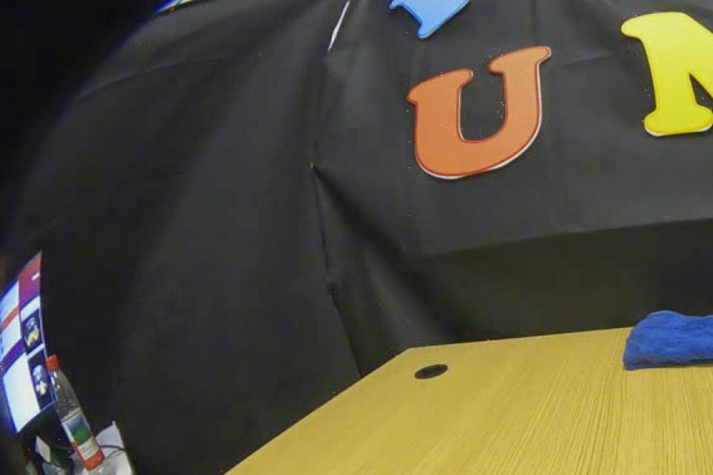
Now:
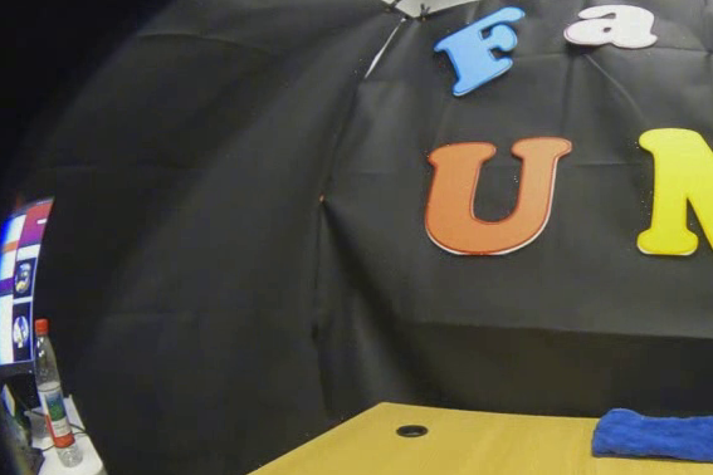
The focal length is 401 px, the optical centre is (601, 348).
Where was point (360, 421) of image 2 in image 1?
[380, 373]
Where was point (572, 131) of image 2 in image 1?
[548, 38]
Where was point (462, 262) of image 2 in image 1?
[461, 185]
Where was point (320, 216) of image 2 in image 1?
[314, 182]
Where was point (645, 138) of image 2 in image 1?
[628, 27]
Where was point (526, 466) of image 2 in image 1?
[547, 390]
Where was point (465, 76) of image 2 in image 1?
[426, 20]
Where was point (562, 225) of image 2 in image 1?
[558, 125]
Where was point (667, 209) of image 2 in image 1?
[670, 88]
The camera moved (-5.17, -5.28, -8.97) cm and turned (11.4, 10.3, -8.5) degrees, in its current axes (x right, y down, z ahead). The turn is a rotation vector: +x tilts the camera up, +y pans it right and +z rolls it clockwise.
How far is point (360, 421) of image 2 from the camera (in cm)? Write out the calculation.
In image 1: (380, 373)
Lens distortion: too large to triangulate
Depth by eye ≈ 60.6 cm
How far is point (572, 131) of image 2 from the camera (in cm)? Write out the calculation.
In image 1: (548, 38)
Lens distortion: too large to triangulate
Depth by eye ≈ 70.7 cm
